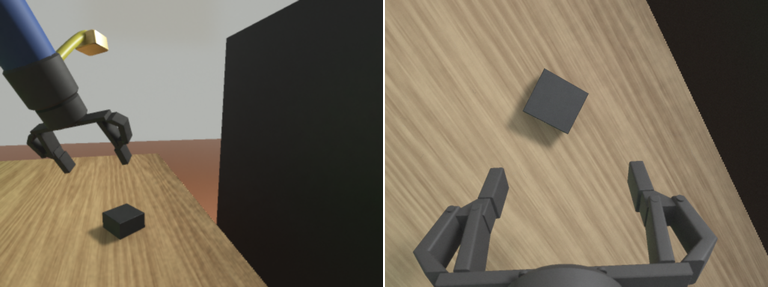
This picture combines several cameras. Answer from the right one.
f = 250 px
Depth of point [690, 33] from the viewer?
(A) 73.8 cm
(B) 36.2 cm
(A)

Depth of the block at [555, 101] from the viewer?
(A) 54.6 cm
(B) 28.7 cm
(B)

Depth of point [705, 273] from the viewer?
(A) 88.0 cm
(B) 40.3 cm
(B)

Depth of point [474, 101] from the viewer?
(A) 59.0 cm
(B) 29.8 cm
(B)

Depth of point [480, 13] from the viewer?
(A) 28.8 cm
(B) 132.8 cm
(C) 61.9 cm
(A)

